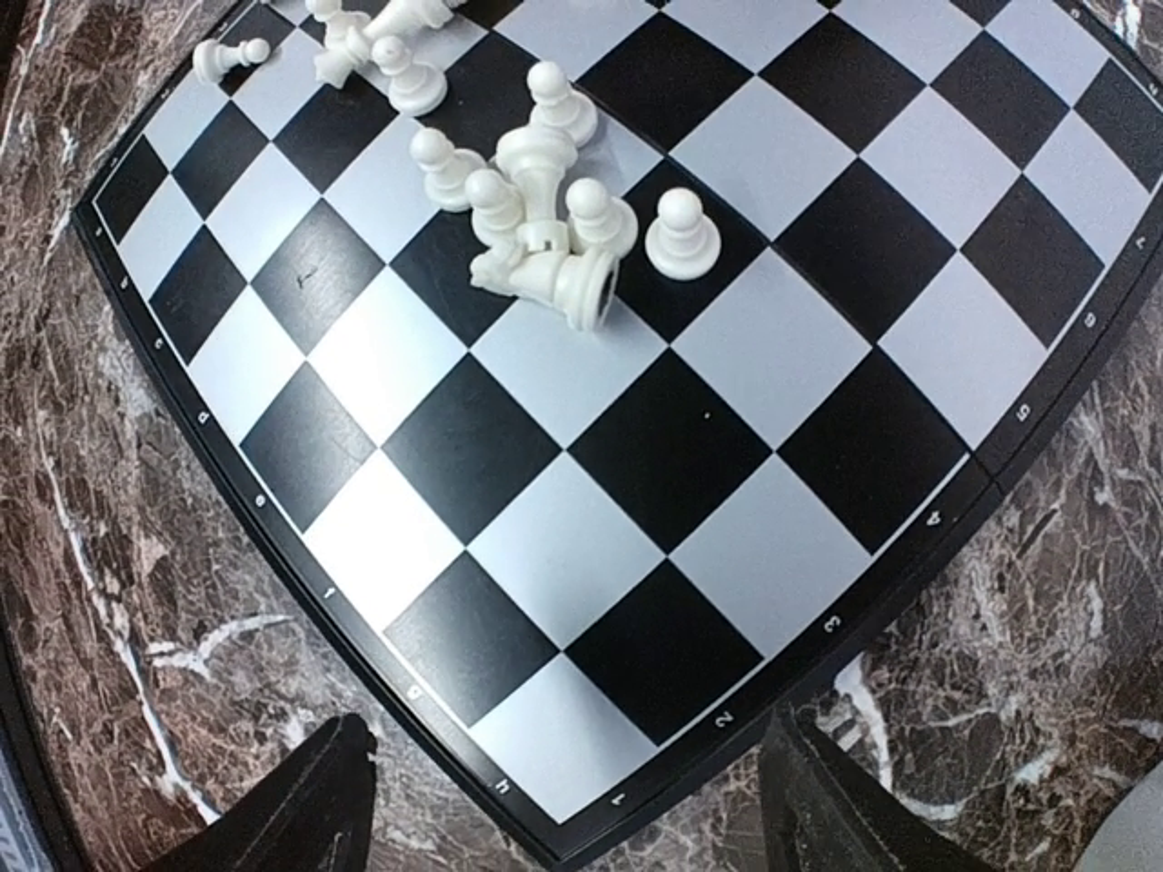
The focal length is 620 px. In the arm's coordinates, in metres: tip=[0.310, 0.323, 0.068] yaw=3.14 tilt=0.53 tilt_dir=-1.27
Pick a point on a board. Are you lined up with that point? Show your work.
Board: at (578, 545)
Spot straight below the gripper: (599, 676)
Gap right in the image ≈ -0.004 m
Gap up in the image ≈ 0.030 m
Image right, in the arm's axes = (cos(yaw), sin(yaw)) = (cos(3.14), sin(3.14)) = (-1.000, 0.002)
Image up, in the arm's axes = (-sin(yaw), cos(yaw)) = (-0.002, -1.000)
Move = gap right · image right + gap up · image up = -0.004 · (-1.000, 0.002) + 0.030 · (-0.002, -1.000) = (0.004, -0.030) m
Target = tip + move = (0.310, 0.323) + (0.004, -0.030) = (0.314, 0.293) m
Length of the move = √(0.004² + (-0.030)²) = 0.030 m
Lined up (within 0.02 m)? 0.030 ≥ 0.02, so no
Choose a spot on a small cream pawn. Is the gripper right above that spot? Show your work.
Small cream pawn: at (446, 164)
Spot straight below the gripper: (599, 676)
Gap right in the image ≈ -0.033 m
Gap up in the image ≈ 0.119 m
Image right, in the arm's axes = (cos(yaw), sin(yaw)) = (cos(3.14), sin(3.14)) = (-1.000, 0.002)
Image up, in the arm's axes = (-sin(yaw), cos(yaw)) = (-0.002, -1.000)
Move = gap right · image right + gap up · image up = -0.033 · (-1.000, 0.002) + 0.119 · (-0.002, -1.000) = (0.033, -0.119) m
Target = tip + move = (0.310, 0.323) + (0.033, -0.119) = (0.343, 0.204) m
Length of the move = √(0.033² + (-0.119)²) = 0.123 m
Lined up (within 0.02 m)? 0.123 ≥ 0.02, so no
